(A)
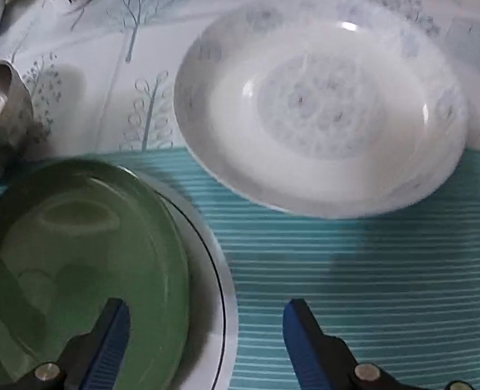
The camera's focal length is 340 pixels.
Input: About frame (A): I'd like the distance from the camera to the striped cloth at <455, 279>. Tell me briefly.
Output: Looks like 15.7 cm.
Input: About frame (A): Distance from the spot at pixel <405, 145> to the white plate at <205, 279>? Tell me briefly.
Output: Looks like 14.1 cm.
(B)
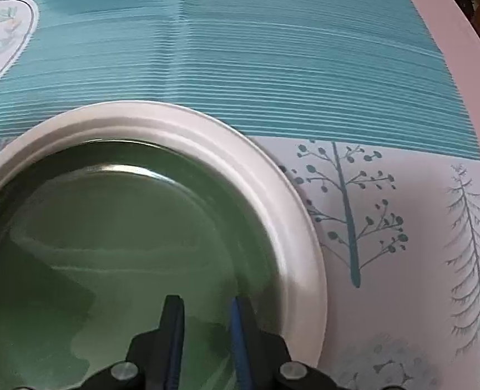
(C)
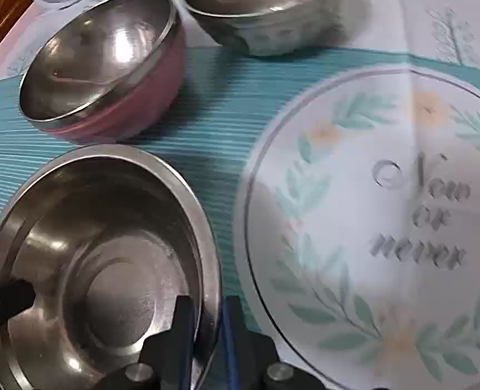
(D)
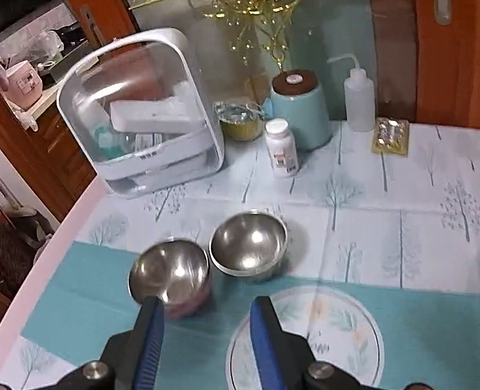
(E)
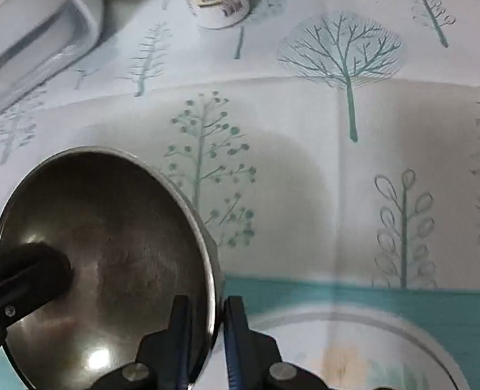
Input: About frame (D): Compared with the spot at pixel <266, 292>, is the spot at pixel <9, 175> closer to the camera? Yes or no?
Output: no
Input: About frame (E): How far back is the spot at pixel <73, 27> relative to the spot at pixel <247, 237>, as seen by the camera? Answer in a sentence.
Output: My estimate is 8.0 cm.
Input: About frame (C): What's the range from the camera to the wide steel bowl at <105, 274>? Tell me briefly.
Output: Looks like 18.1 cm.
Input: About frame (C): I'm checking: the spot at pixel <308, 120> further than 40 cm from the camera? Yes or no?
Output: no
